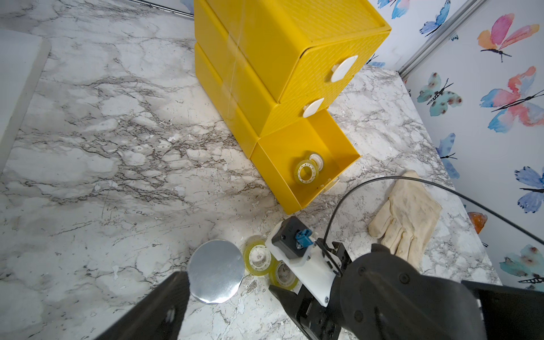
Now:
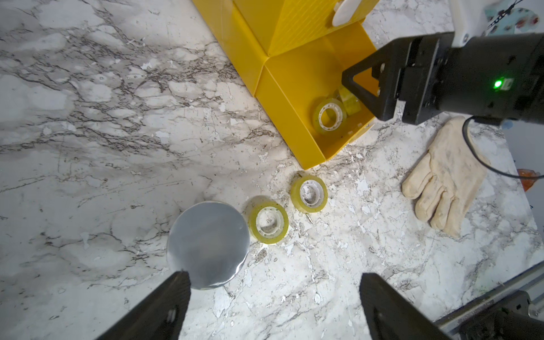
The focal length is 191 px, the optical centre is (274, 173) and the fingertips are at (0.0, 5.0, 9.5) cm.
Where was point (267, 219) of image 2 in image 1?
[257, 255]
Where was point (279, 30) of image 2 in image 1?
[266, 125]
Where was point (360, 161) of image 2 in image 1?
[332, 207]
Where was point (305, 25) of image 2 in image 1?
[285, 119]
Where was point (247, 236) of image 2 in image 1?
[243, 266]
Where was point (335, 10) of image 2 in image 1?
[304, 109]
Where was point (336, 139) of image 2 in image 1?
[313, 189]
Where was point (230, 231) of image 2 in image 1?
[230, 261]
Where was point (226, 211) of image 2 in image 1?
[229, 247]
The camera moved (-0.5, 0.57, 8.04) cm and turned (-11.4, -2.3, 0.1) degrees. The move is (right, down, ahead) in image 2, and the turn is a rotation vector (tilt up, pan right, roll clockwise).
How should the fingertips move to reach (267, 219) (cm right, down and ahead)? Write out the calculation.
Match in image 1: (257, 255)
Lens distortion: small
Without the rotation = (257, 255) rotated by (11.4, 2.3, -0.1) degrees = (266, 213)
Parallax in y = 213 - 219 = -6 px, too small to triangulate
Estimated depth ≈ 24.8 cm
Right of the camera ≈ -0.9 cm
Down from the camera ≈ 5.6 cm
Offset = (right, down, depth) - fingertips = (-0.9, 5.6, 24.8) - (0.0, 5.0, 9.5) = (-0.9, 0.6, 15.3) cm
If I closed now, would that point be between the fingertips? no
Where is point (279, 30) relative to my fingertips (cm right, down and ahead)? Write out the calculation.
Match in image 1: (266, 125)
Lens distortion: small
Without the rotation = (266, 125) rotated by (11.4, 2.3, -0.1) degrees = (273, 82)
Parallax in y = 82 - 30 = 52 px
Pixels from centre = 82 - 173 = -91 px
Depth = (focal length · move down - pixels from centre · move ahead) / parallax = (191 · 0.57 - (-91) · 8.04) / 52 = (108.87 - (-731.64)) / 52 = 840.51 / 52 = 16.2 cm
Right of the camera ≈ 0.4 cm
Down from the camera ≈ -11.4 cm
Offset = (right, down, depth) - fingertips = (0.4, -11.4, 16.2) - (0.0, 5.0, 9.5) = (0.4, -16.4, 6.7) cm
If I closed now, would that point be between the fingertips? no
